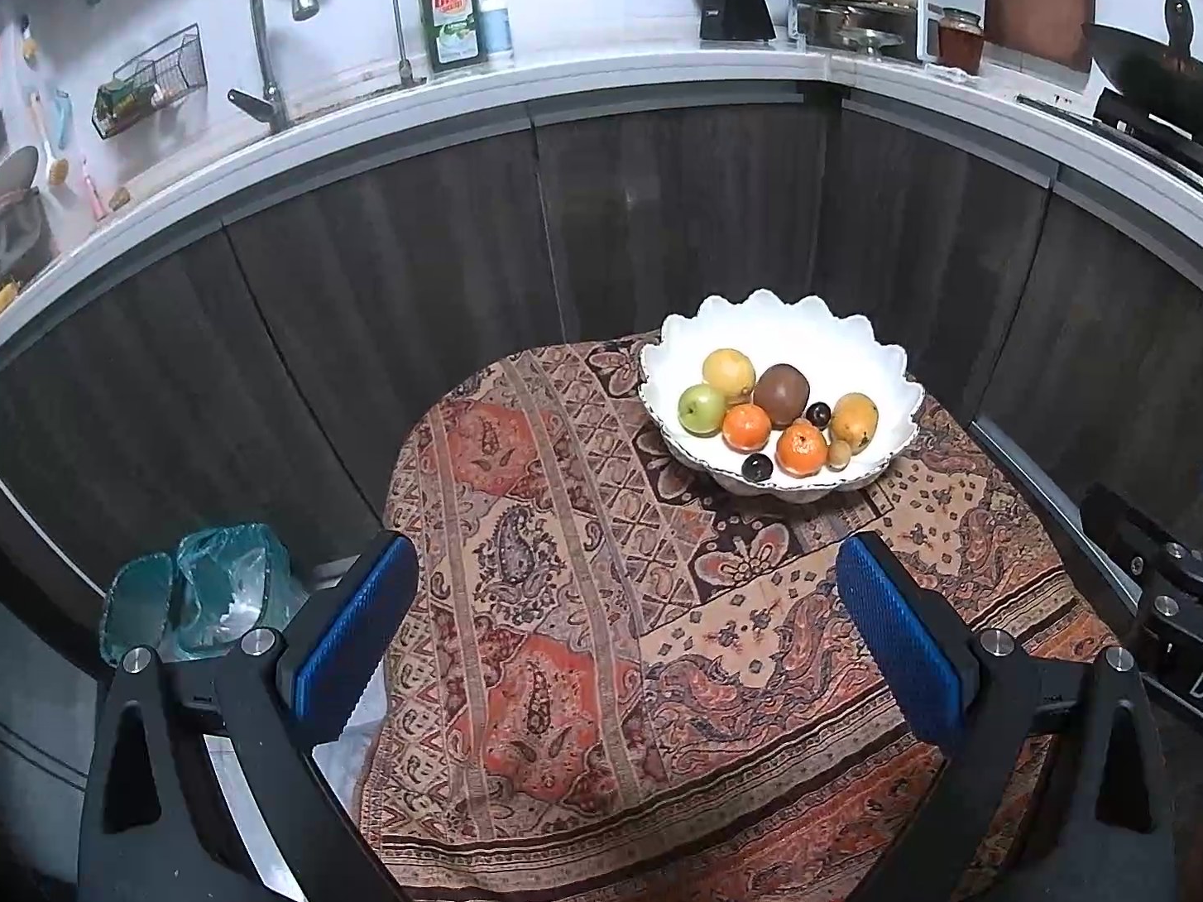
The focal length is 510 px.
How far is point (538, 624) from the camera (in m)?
0.365
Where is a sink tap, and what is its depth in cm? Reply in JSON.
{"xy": [267, 109], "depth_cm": 65.2}
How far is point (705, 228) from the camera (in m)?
0.711
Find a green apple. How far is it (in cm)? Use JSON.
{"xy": [699, 405], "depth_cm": 47.9}
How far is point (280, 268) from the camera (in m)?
0.509
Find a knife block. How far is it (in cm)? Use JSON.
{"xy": [736, 12], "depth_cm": 89.2}
